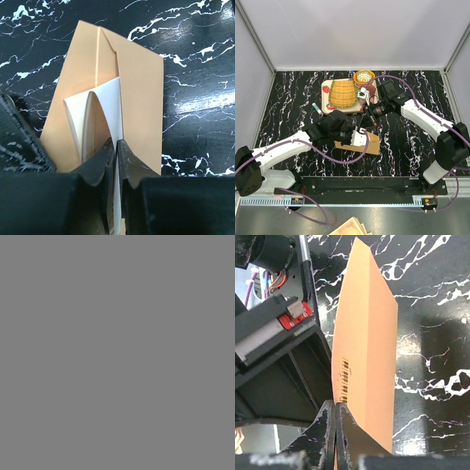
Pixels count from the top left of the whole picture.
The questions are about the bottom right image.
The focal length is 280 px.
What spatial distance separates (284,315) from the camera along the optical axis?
0.149 meters

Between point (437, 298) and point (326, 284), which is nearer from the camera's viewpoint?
point (437, 298)

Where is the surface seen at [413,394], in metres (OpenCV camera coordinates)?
(0.069, 0.049, 0.318)

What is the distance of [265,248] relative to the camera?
42.9 cm

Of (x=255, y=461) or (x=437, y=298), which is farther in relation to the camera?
(x=437, y=298)

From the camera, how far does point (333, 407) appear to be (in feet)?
0.438

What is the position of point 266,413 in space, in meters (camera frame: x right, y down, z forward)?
(-0.046, 0.033, 0.144)

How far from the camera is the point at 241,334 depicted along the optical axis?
129 millimetres

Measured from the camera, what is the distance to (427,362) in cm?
31.4

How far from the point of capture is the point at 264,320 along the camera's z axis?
0.446 feet

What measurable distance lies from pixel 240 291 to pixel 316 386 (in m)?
0.477

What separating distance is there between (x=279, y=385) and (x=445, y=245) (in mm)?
260

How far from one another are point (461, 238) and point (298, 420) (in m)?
0.267

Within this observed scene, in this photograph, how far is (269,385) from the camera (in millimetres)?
148

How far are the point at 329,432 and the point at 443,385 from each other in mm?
227

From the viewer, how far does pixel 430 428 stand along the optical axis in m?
0.301

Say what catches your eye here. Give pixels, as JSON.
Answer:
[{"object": "envelope", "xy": [368, 354]}]

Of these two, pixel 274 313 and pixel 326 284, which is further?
pixel 326 284
